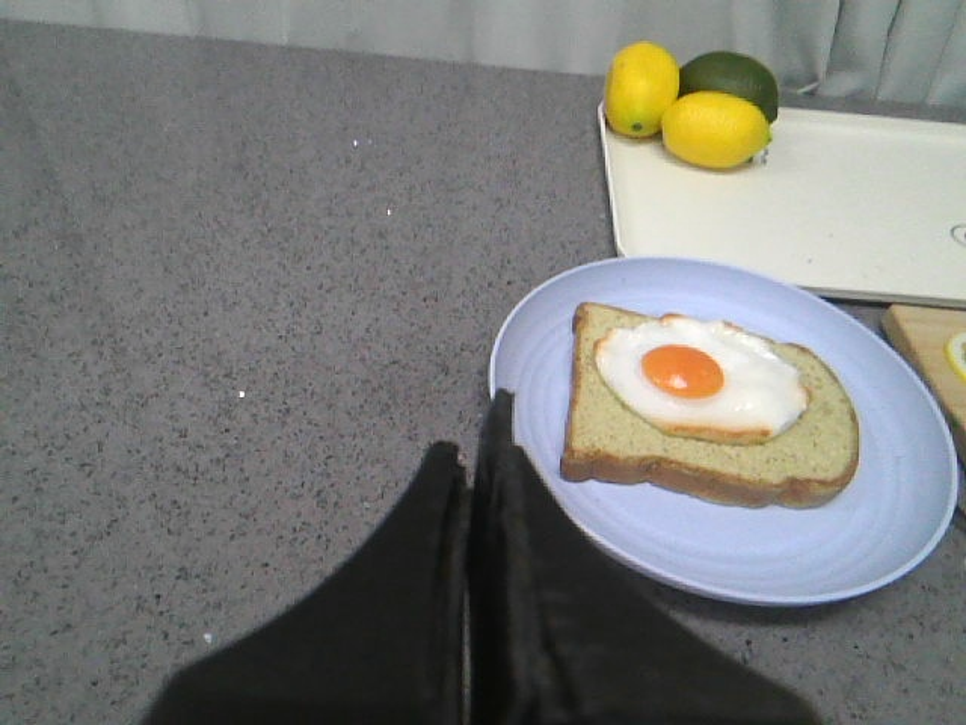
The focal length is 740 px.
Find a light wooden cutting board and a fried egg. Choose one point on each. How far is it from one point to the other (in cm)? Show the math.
Light wooden cutting board: pixel (916, 331), depth: about 44.2 cm
Fried egg: pixel (699, 378), depth: about 36.8 cm
Offset in the image plane: about 15.1 cm
Depth offset = 44.2 - 36.8 = 7.4 cm
Straight-line distance = sqrt(offset in the image plane^2 + depth offset^2) = sqrt(15.1^2 + 7.4^2) = 16.8 cm
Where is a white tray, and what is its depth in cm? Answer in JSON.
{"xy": [850, 212], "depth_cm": 56.6}
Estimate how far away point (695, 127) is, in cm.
57.2
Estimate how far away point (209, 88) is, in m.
0.647
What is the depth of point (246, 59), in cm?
69.8
